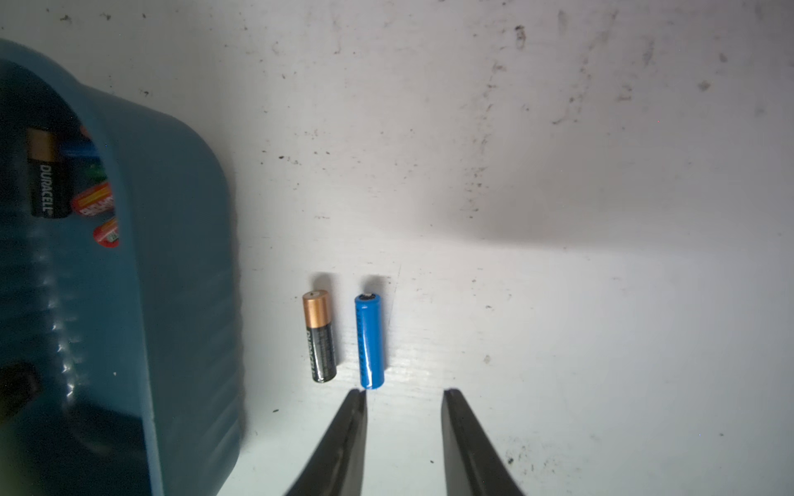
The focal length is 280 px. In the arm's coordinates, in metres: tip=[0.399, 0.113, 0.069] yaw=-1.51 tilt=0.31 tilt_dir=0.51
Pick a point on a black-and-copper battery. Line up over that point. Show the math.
Black-and-copper battery: pixel (320, 337)
Where the gripper would land: (413, 323)
Gap right in the image ~ -0.049 m
Gap up in the image ~ -0.005 m
Image right, in the arm's axes = (cos(yaw), sin(yaw)) = (cos(-1.51), sin(-1.51)) = (0.061, -0.998)
Image up, in the arm's axes = (-sin(yaw), cos(yaw)) = (0.998, 0.061)
Move = gap right * image right + gap up * image up = -0.049 * (0.061, -0.998) + (-0.005) * (0.998, 0.061) = (-0.008, 0.049) m
New position = tip + move = (0.399, 0.113) + (-0.008, 0.049) = (0.391, 0.162) m
Distance to move = sqrt((-0.008)**2 + 0.049**2) = 0.050 m
Lined up to begin with (within 0.02 m)? 0.050 >= 0.02, so no
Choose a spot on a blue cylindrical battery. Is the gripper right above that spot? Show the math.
Blue cylindrical battery: pixel (370, 341)
Where the gripper would land: (413, 323)
Gap right in the image ~ -0.021 m
Gap up in the image ~ -0.005 m
Image right, in the arm's axes = (cos(yaw), sin(yaw)) = (cos(-1.51), sin(-1.51)) = (0.061, -0.998)
Image up, in the arm's axes = (-sin(yaw), cos(yaw)) = (0.998, 0.061)
Move = gap right * image right + gap up * image up = -0.021 * (0.061, -0.998) + (-0.005) * (0.998, 0.061) = (-0.006, 0.021) m
New position = tip + move = (0.399, 0.113) + (-0.006, 0.021) = (0.393, 0.134) m
Distance to move = sqrt((-0.006)**2 + 0.021**2) = 0.022 m
Lined up (within 0.02 m)? 0.022 >= 0.02, so no
